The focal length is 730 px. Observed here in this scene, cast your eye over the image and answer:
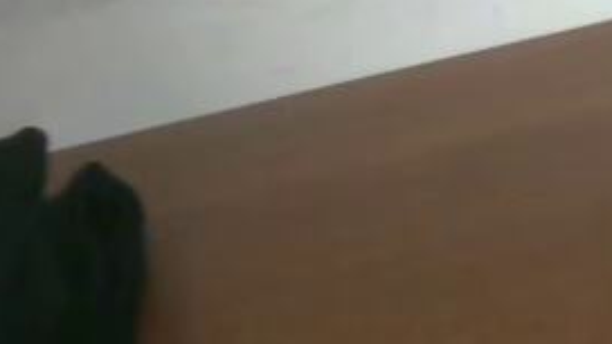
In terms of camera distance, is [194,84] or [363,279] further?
[194,84]

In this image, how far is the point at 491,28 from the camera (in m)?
0.603

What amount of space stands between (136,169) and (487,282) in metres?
0.314

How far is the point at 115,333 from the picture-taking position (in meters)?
0.382

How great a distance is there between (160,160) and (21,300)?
25.6 centimetres

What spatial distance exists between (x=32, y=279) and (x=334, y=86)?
32.7 centimetres

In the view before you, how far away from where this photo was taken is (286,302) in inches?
15.62

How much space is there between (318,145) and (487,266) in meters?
0.200

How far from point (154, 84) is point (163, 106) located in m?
0.021

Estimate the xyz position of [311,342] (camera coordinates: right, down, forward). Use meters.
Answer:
(0.004, 0.084, 0.366)

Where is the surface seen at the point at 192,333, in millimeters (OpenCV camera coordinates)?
(-57, 84, 397)

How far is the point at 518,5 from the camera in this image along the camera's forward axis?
594 millimetres

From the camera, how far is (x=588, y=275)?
34.8cm

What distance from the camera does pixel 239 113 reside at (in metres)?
0.627

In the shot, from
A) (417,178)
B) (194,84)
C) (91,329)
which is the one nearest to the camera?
(91,329)

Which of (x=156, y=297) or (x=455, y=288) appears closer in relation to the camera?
(x=455, y=288)

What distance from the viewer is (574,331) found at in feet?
1.051

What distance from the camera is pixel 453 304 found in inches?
14.15

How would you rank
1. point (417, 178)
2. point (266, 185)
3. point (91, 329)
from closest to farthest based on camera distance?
point (91, 329) < point (417, 178) < point (266, 185)

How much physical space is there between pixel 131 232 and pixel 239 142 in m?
0.136

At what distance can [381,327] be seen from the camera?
36.0 centimetres

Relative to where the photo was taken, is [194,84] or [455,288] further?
[194,84]

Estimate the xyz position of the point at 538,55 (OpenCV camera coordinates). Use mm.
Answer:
(190, -96, 574)
